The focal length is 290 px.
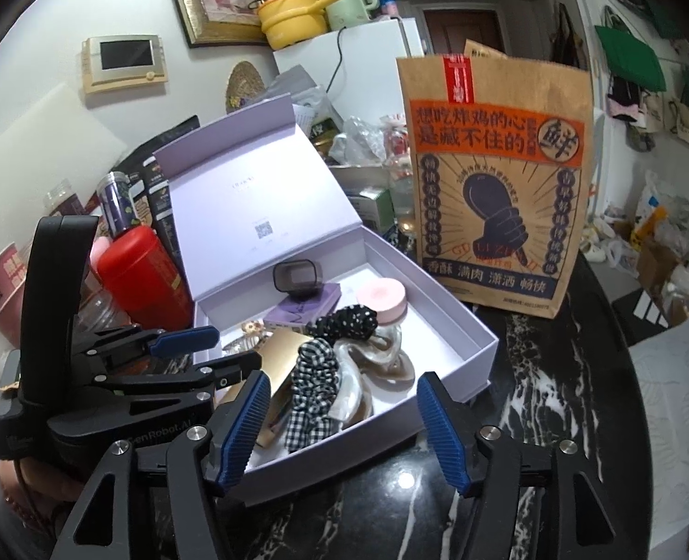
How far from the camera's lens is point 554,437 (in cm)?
14.8

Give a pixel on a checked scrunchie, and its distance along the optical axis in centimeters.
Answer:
(315,376), 20.3 centimeters

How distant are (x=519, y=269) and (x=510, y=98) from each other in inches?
5.83

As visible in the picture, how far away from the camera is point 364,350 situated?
0.22m

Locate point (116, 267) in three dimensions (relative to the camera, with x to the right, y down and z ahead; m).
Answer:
(-0.281, -0.021, 0.270)

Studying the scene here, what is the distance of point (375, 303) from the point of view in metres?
0.28

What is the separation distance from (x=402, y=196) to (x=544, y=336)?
26.7cm

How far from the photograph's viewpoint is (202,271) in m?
0.32

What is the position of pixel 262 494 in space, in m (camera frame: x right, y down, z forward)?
(-0.060, 0.154, 0.158)

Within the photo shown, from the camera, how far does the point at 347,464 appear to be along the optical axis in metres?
0.17

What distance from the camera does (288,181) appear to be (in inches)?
14.17

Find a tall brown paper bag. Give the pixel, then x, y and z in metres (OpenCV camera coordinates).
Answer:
(493, 191), at (0.120, -0.074, 0.201)

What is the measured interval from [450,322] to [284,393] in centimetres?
14.9

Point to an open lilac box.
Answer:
[447, 373]

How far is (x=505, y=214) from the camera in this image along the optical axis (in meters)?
0.21

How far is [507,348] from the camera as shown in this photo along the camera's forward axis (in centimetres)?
22.6

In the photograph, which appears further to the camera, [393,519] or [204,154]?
[204,154]

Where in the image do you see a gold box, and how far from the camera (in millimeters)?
(281, 353), 231 millimeters

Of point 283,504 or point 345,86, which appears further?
point 345,86

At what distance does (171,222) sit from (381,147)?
0.36 metres

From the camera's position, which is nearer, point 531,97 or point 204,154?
point 531,97

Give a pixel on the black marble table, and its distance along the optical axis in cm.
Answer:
(538, 406), 17.3 cm
